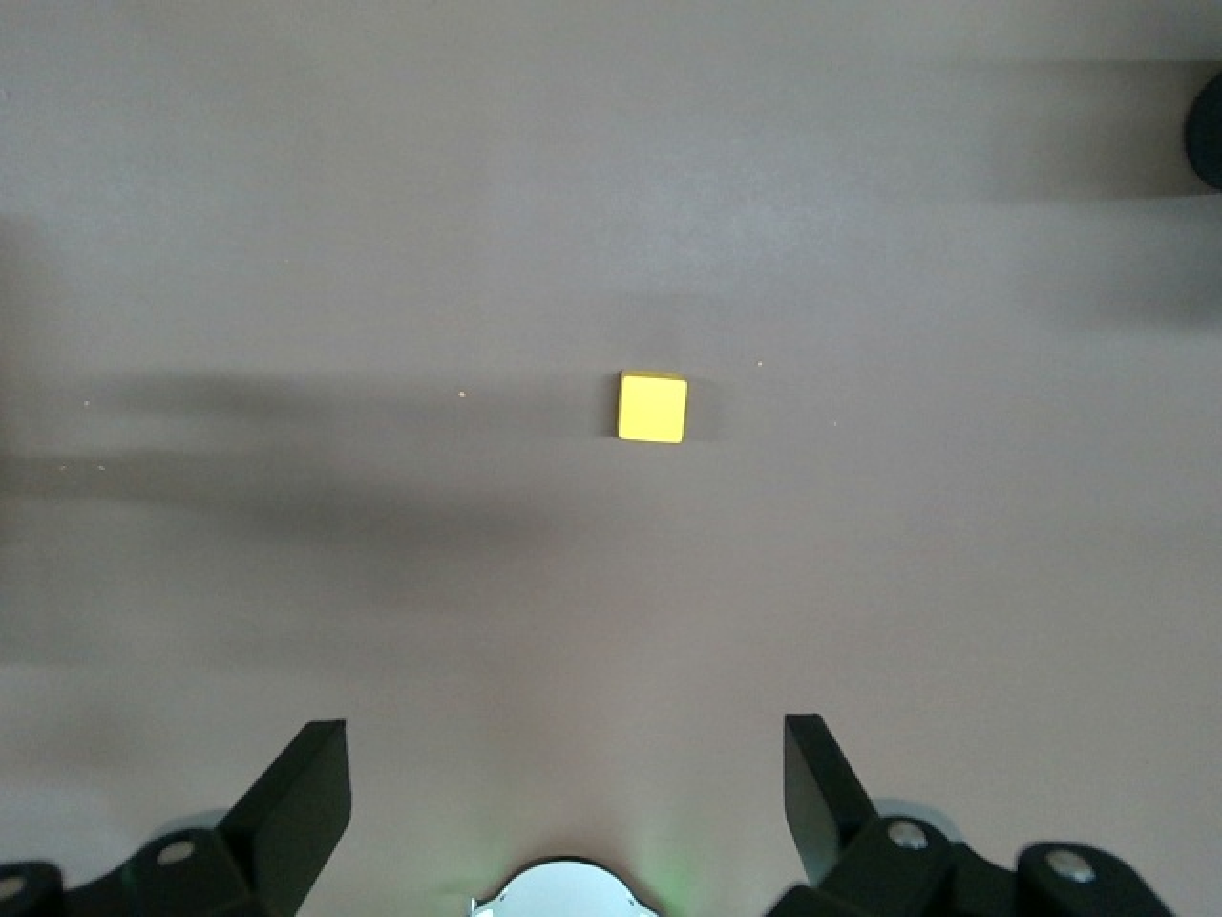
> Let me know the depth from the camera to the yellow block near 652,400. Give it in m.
Its depth is about 0.572m.
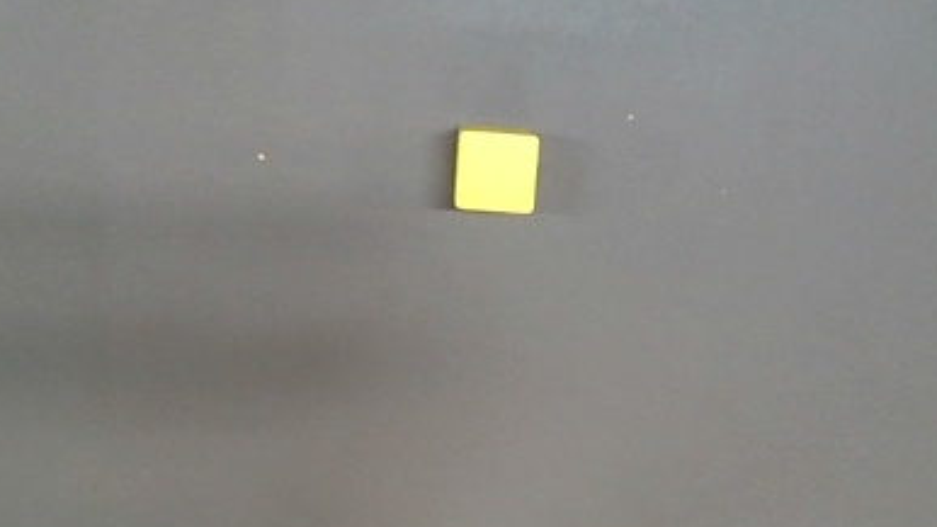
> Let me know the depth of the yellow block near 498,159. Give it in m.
Its depth is about 0.588m.
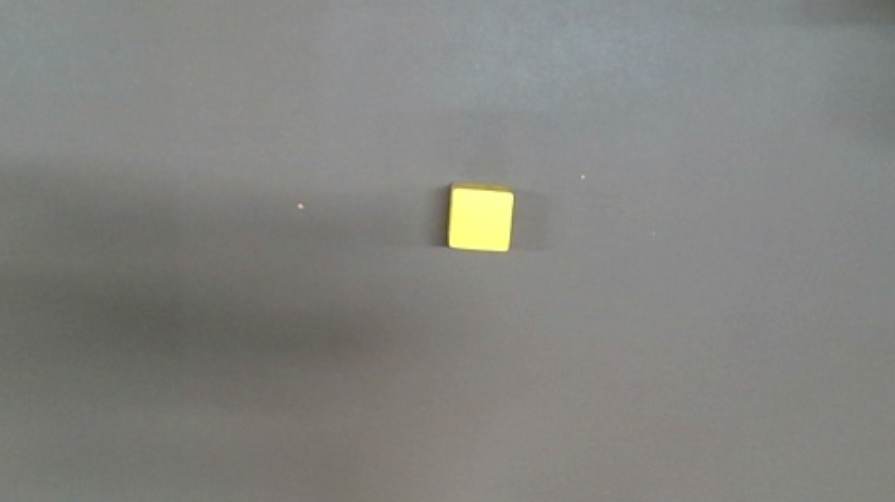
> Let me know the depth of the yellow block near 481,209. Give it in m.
Its depth is about 0.581m.
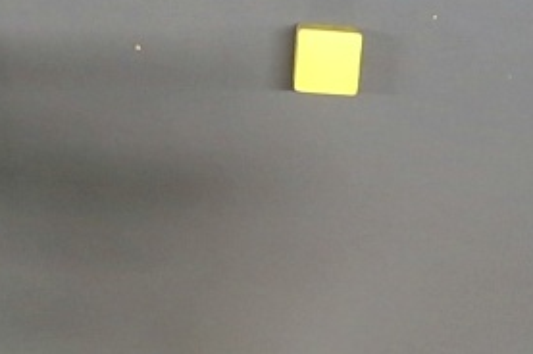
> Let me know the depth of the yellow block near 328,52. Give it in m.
Its depth is about 0.578m.
